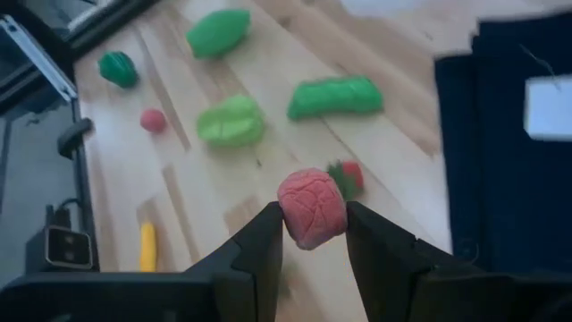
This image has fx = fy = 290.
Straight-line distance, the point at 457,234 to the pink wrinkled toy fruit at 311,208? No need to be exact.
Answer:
16 cm
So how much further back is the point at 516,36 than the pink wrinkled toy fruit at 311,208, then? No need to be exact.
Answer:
14 cm
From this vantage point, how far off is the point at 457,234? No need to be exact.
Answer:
20 cm
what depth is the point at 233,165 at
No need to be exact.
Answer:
30 cm
